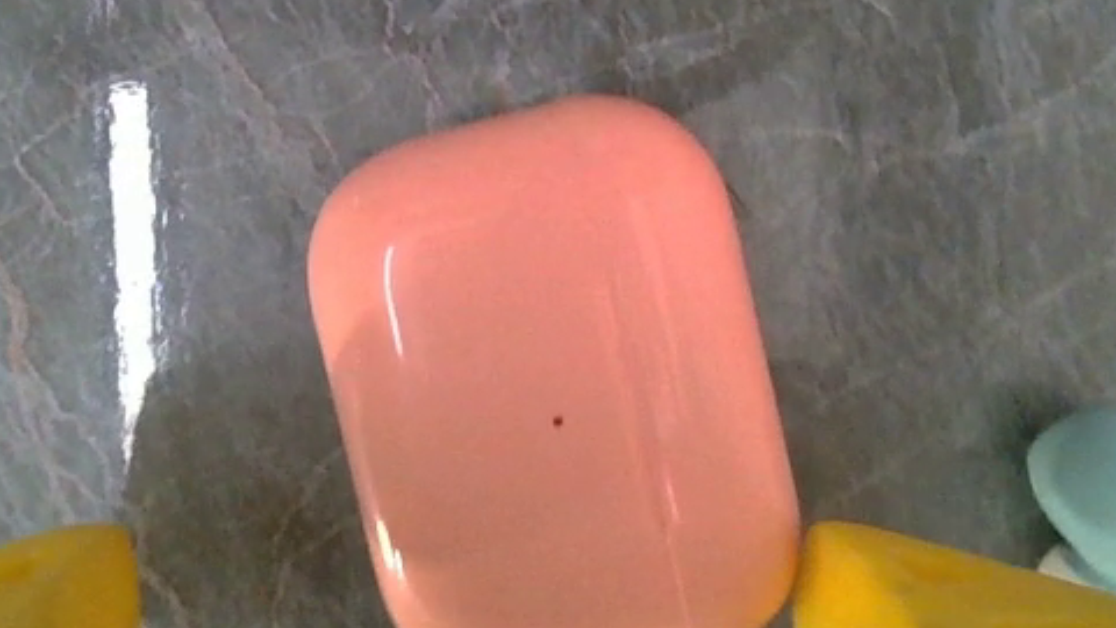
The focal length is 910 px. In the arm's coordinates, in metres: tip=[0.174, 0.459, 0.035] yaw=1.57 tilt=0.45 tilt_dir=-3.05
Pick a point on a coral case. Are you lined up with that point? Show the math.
Coral case: at (552, 384)
Where the gripper would land: (466, 567)
Gap right in the picture ≈ 0.008 m
Gap up in the picture ≈ 0.020 m
Picture right, in the arm's axes = (cos(yaw), sin(yaw)) = (cos(1.57), sin(1.57)) = (0.001, 1.000)
Picture up, in the arm's axes = (-sin(yaw), cos(yaw)) = (-1.000, 0.001)
Move = gap right * picture right + gap up * picture up = 0.008 * (0.001, 1.000) + 0.020 * (-1.000, 0.001) = (-0.020, 0.008) m
Goal = tip + move = (0.174, 0.459) + (-0.020, 0.008) = (0.154, 0.467) m
Length of the move = sqrt((-0.020)^2 + 0.008^2) = 0.022 m
Lined up (within 0.02 m)? 0.022 >= 0.02, so no
